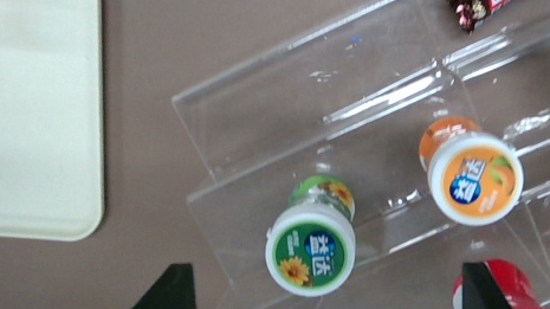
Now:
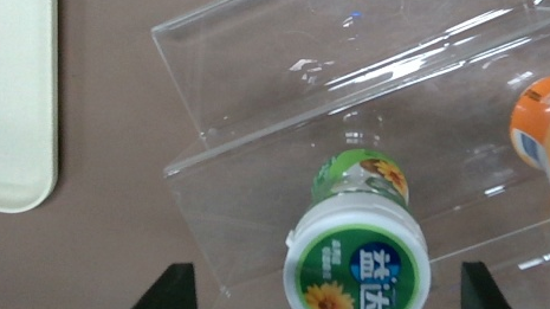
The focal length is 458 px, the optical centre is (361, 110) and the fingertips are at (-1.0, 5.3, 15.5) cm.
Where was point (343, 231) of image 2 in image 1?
[299, 225]
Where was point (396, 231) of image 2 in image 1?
[330, 223]
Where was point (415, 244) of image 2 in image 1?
[342, 230]
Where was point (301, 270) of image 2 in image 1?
[275, 251]
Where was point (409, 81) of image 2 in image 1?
[354, 125]
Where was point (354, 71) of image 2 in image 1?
[319, 119]
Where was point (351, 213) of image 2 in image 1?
[303, 214]
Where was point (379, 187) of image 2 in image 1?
[327, 199]
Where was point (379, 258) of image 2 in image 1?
[321, 240]
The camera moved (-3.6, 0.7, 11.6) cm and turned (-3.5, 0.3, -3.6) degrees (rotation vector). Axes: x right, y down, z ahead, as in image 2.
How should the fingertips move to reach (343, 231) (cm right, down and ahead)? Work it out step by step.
In image 1: (299, 225)
Lens distortion: small
Corrected for the turn = (299, 225) rotated by (3.5, -0.3, 3.6) degrees = (291, 192)
Shift in x = 291 - 343 = -52 px
Pixels from centre = 291 - 361 = -70 px
Depth = (focal length * move right - pixels from centre * move ahead) / shift = (458 * (-3.6) - (-70) * 11.6) / (-52) = (-1648.8 - (-812)) / (-52) = -836.8 / (-52) = 16.1 cm
Right of the camera = (x - centre x) * depth / focal length = (343 - 361) * 16.1 / 458 = -0.6 cm
Down from the camera = (y - centre y) * depth / focal length = (231 - 110) * 16.1 / 458 = 4.3 cm
From the fingertips = (right, down, depth) - fingertips = (-0.6, 4.3, 16.1) - (-1.0, 5.3, 15.5) = (0.4, -1.0, 0.6) cm
Would closing now pinch that exact spot? maybe
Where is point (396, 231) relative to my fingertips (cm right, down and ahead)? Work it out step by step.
In image 1: (330, 223)
Lens distortion: small
Corrected for the turn = (330, 223) rotated by (3.5, -0.3, 3.6) degrees = (322, 192)
Shift in x = 322 - 396 = -74 px
Pixels from centre = 322 - 361 = -39 px
Depth = (focal length * move right - pixels from centre * move ahead) / shift = (458 * (-3.6) - (-39) * 11.6) / (-74) = (-1648.8 - (-452.4)) / (-74) = -1196.4 / (-74) = 16.2 cm
Right of the camera = (x - centre x) * depth / focal length = (396 - 361) * 16.2 / 458 = 1.2 cm
Down from the camera = (y - centre y) * depth / focal length = (231 - 110) * 16.2 / 458 = 4.3 cm
From the fingertips = (right, down, depth) - fingertips = (1.2, 4.3, 16.2) - (-1.0, 5.3, 15.5) = (2.2, -1.0, 0.7) cm
Would closing now pinch that exact spot? maybe
